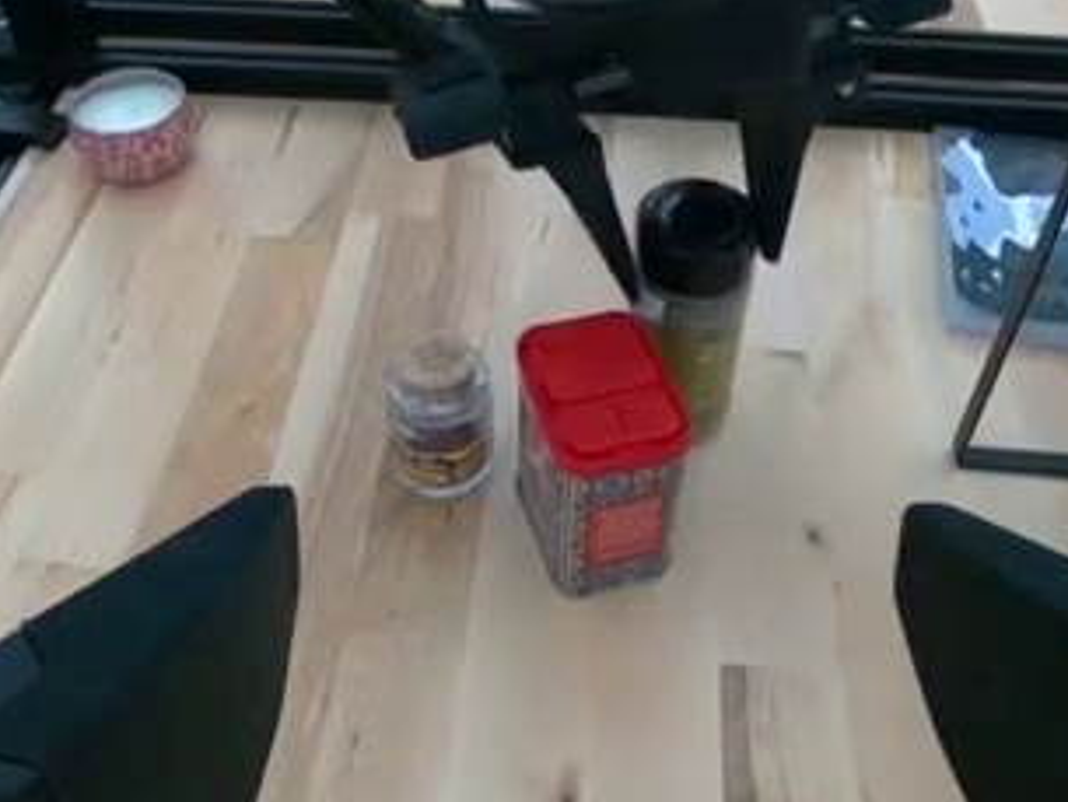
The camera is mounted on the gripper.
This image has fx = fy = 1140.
which is tinier in reality, the lid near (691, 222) or the small pink-rimmed dish near (131, 117)?
A) the small pink-rimmed dish B) the lid
B
What is the camera-frame offset (left/right, up/down, forward/back) of the lid near (691, 222) relative to the small pink-rimmed dish near (131, 117)?
A) left 255 mm, down 73 mm, back 169 mm B) right 255 mm, down 73 mm, back 169 mm C) right 255 mm, up 73 mm, back 169 mm D) left 255 mm, up 73 mm, back 169 mm
B
